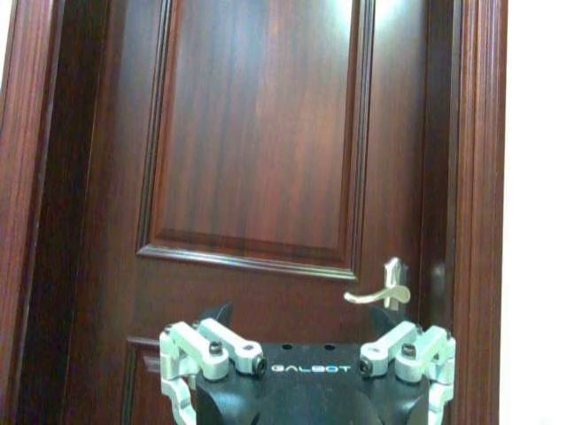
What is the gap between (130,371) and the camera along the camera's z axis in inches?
22.21

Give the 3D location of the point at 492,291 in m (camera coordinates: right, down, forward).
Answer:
(0.314, 0.090, 0.438)

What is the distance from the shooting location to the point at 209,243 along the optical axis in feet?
1.91

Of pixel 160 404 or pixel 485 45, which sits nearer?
pixel 485 45

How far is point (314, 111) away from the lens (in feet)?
1.96

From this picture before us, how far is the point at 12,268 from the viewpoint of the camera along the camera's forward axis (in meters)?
0.47

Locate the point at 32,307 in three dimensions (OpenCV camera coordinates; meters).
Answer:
(-0.433, 0.121, 0.487)

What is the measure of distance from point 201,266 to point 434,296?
1.425 ft

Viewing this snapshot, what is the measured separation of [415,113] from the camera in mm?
586

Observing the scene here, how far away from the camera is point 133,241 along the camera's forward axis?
58.3cm

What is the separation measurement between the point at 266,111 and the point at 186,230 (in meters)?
0.25

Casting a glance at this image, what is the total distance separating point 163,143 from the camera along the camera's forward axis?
59.9 cm

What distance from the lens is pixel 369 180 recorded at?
580mm

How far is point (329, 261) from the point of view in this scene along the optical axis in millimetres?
570

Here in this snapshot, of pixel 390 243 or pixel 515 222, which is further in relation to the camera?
pixel 390 243

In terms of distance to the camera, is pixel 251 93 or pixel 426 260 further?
pixel 251 93

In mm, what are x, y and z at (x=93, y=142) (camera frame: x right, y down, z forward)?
(-400, -110, 593)

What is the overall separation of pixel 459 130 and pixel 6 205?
76.2 cm

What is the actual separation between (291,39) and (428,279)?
0.45 metres

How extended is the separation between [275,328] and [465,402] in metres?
0.32

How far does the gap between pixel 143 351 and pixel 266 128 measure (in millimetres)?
415
